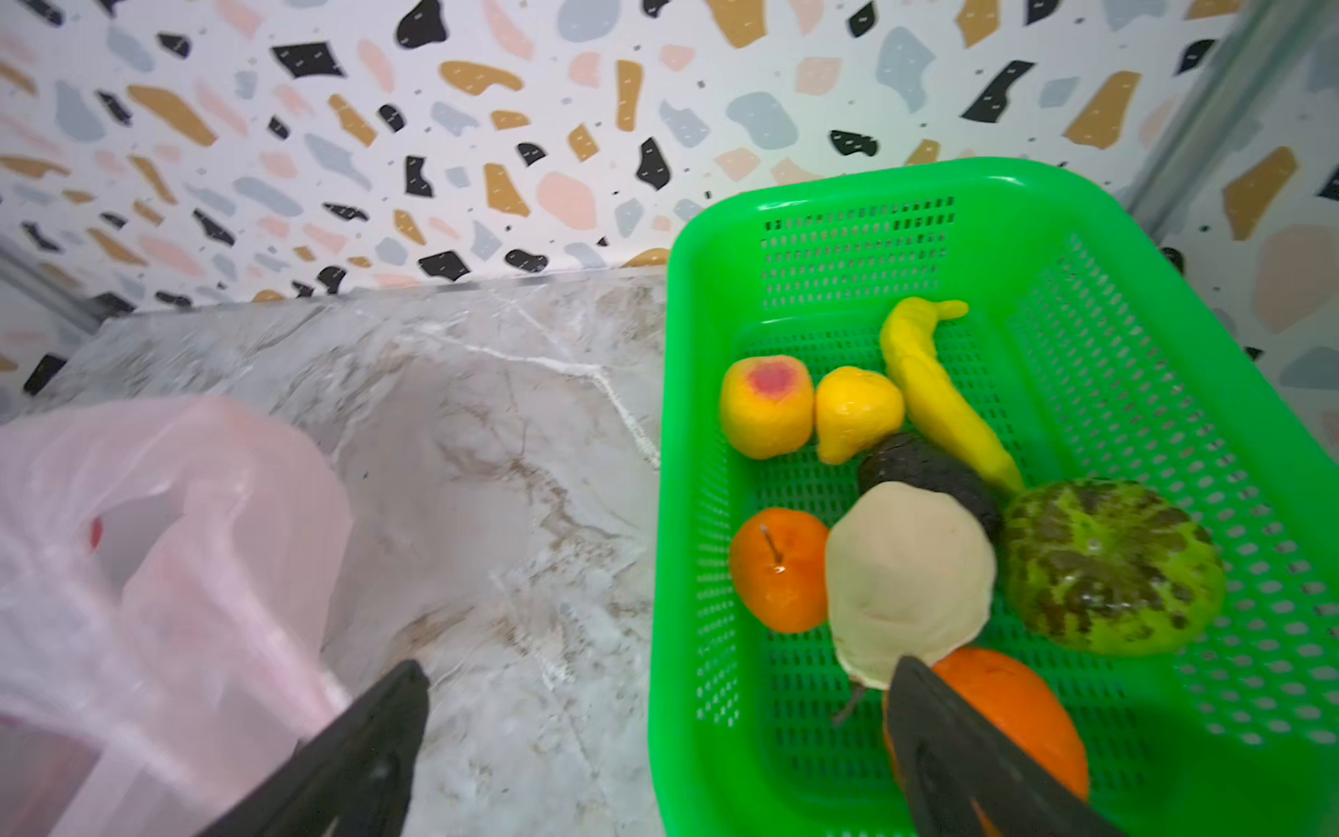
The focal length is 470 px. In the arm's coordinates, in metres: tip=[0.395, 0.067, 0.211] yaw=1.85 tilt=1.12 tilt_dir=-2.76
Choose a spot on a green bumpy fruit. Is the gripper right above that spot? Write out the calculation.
Green bumpy fruit: pixel (1109, 566)
Going straight down, the gripper lands at: (712, 734)
Gap right in the image ≈ 0.170 m
Gap up in the image ≈ 0.052 m
Image right, in the arm's axes = (cos(yaw), sin(yaw)) = (cos(1.85), sin(1.85)) = (-0.276, 0.961)
Image up, in the arm's axes = (-sin(yaw), cos(yaw)) = (-0.961, -0.276)
Move = gap right × image right + gap up × image up = 0.170 × (-0.276, 0.961) + 0.052 × (-0.961, -0.276) = (-0.097, 0.149) m
New position = tip + move = (0.395, 0.067) + (-0.097, 0.149) = (0.298, 0.216) m
Distance to move = √((-0.097)² + 0.149²) = 0.178 m
Lined up (within 0.02 m)? 0.178 ≥ 0.02, so no
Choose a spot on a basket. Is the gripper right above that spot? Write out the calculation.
Basket: pixel (670, 434)
Going straight down, the gripper lands at: (712, 734)
Gap right in the image ≈ -0.010 m
Gap up in the image ≈ 0.119 m
Image right, in the arm's axes = (cos(yaw), sin(yaw)) = (cos(1.85), sin(1.85)) = (-0.276, 0.961)
Image up, in the arm's axes = (-sin(yaw), cos(yaw)) = (-0.961, -0.276)
Move = gap right × image right + gap up × image up = -0.010 × (-0.276, 0.961) + 0.119 × (-0.961, -0.276) = (-0.112, -0.042) m
New position = tip + move = (0.395, 0.067) + (-0.112, -0.042) = (0.283, 0.025) m
Distance to move = √((-0.112)² + (-0.042)²) = 0.120 m
Lined up (within 0.02 m)? 0.120 ≥ 0.02, so no
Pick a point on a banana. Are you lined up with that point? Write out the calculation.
Banana: pixel (935, 391)
Going straight down, the gripper lands at: (712, 734)
Gap right in the image ≈ 0.148 m
Gap up in the image ≈ 0.168 m
Image right, in the arm's axes = (cos(yaw), sin(yaw)) = (cos(1.85), sin(1.85)) = (-0.276, 0.961)
Image up, in the arm's axes = (-sin(yaw), cos(yaw)) = (-0.961, -0.276)
Move = gap right × image right + gap up × image up = 0.148 × (-0.276, 0.961) + 0.168 × (-0.961, -0.276) = (-0.202, 0.096) m
New position = tip + move = (0.395, 0.067) + (-0.202, 0.096) = (0.193, 0.163) m
Distance to move = √((-0.202)² + 0.096²) = 0.224 m
Lined up (within 0.02 m)? 0.224 ≥ 0.02, so no
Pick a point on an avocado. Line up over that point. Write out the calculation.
Avocado: pixel (921, 464)
Going straight down, the gripper lands at: (712, 734)
Gap right in the image ≈ 0.119 m
Gap up in the image ≈ 0.113 m
Image right, in the arm's axes = (cos(yaw), sin(yaw)) = (cos(1.85), sin(1.85)) = (-0.276, 0.961)
Image up, in the arm's axes = (-sin(yaw), cos(yaw)) = (-0.961, -0.276)
Move = gap right × image right + gap up × image up = 0.119 × (-0.276, 0.961) + 0.113 × (-0.961, -0.276) = (-0.141, 0.083) m
New position = tip + move = (0.395, 0.067) + (-0.141, 0.083) = (0.254, 0.150) m
Distance to move = √((-0.141)² + 0.083²) = 0.164 m
Lined up already (within 0.02 m)? 0.164 ≥ 0.02, so no
